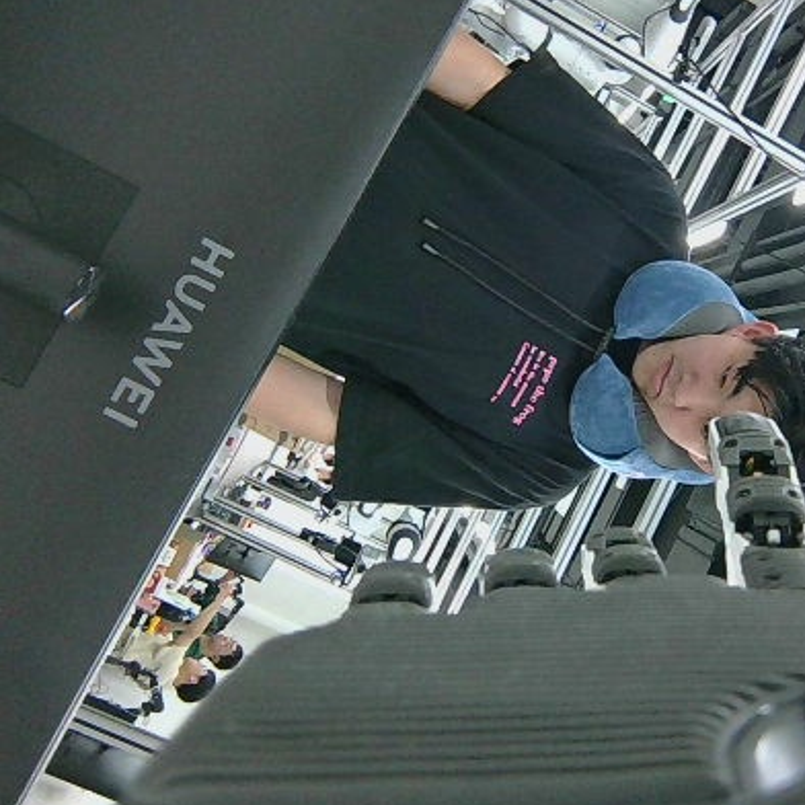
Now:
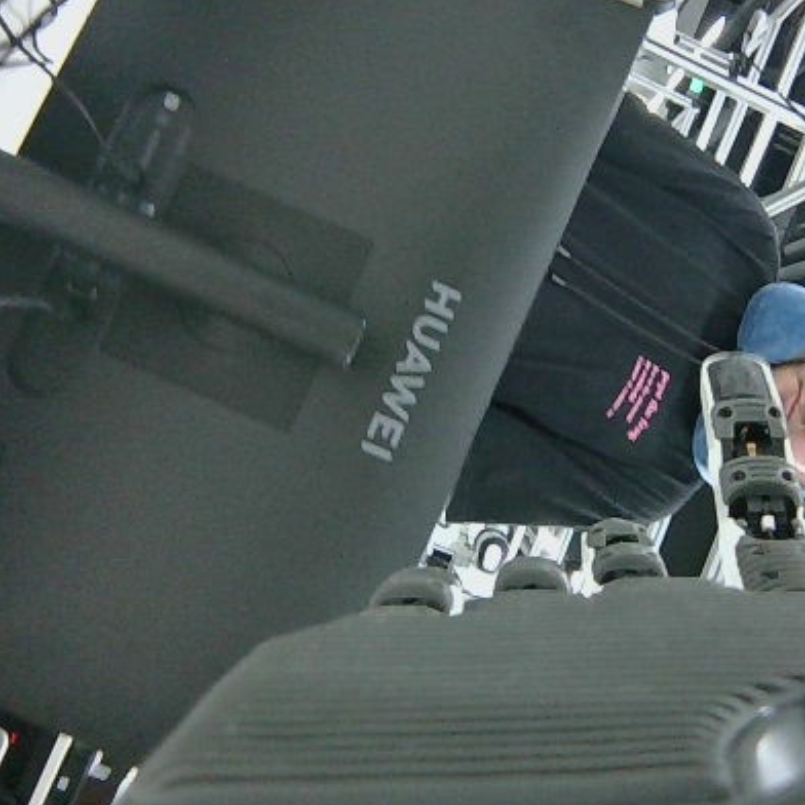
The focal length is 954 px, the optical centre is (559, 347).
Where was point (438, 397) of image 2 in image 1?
[197, 362]
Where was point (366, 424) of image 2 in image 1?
[111, 388]
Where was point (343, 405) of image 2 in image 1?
[87, 366]
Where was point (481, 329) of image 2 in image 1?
[255, 290]
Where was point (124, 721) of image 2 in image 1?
out of view
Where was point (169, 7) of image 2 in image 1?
out of view
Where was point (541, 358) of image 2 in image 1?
[420, 345]
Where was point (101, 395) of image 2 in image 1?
out of view
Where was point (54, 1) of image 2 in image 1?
out of view
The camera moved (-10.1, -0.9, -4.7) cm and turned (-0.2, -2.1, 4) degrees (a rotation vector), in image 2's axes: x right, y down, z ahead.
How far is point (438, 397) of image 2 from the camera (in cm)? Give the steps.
In image 1: (197, 362)
Lens distortion: small
Corrected for the turn = (197, 362) rotated by (0.2, 2.1, -4) degrees = (238, 382)
Shift in x = 238 - 438 = -200 px
Pixels from centre = 238 - 559 = -321 px
Depth = (focal length * move right - pixels from centre * move ahead) / shift = (954 * (-10.1) - (-321) * (-4.7)) / (-200) = (-9635.4 - 1508.7) / (-200) = -11144.1 / (-200) = 55.7 cm
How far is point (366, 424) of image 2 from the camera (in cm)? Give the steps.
In image 1: (111, 388)
Lens distortion: small
Corrected for the turn = (111, 388) rotated by (0.2, 2.1, -4) degrees = (157, 413)
Shift in x = 157 - 366 = -209 px
Pixels from centre = 157 - 559 = -402 px
Depth = (focal length * move right - pixels from centre * move ahead) / shift = (954 * (-10.1) - (-402) * (-4.7)) / (-209) = (-9635.4 - 1889.4) / (-209) = -11524.8 / (-209) = 55.1 cm
